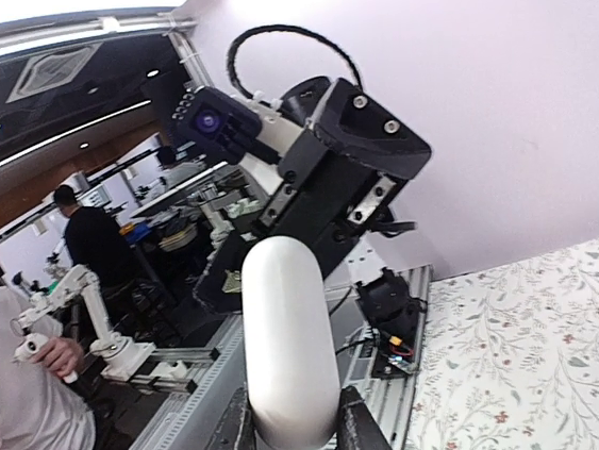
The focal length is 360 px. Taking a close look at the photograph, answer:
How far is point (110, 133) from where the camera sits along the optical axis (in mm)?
4524

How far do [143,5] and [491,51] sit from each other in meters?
0.62

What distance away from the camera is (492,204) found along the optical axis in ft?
2.21

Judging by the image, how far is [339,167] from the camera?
0.22m

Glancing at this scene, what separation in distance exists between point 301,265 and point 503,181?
0.68m

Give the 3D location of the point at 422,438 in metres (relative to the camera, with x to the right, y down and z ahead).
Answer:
(0.171, 0.296, 0.423)

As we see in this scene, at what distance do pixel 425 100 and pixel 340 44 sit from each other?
7.59 inches

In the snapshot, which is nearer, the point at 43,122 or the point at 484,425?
the point at 484,425

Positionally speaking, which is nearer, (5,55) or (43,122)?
(5,55)

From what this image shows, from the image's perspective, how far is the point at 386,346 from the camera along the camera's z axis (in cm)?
60.4

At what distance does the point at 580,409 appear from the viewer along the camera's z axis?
324mm

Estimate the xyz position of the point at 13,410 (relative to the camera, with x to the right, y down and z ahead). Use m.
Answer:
(-0.720, 0.477, 0.636)

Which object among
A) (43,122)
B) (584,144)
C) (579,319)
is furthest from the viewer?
(43,122)

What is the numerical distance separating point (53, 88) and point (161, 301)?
2.86 meters

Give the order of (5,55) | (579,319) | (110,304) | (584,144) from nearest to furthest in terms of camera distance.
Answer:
(5,55)
(579,319)
(584,144)
(110,304)

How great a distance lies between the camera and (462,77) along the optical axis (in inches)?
22.94

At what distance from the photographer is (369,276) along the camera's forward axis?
0.56 m

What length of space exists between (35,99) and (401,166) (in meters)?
4.75

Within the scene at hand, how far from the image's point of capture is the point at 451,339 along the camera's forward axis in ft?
1.85

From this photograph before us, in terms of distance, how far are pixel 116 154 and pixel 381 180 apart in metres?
5.15

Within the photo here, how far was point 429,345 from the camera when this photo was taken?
1.910 feet

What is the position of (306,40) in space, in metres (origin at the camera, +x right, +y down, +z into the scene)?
(0.016, -0.363, 0.654)
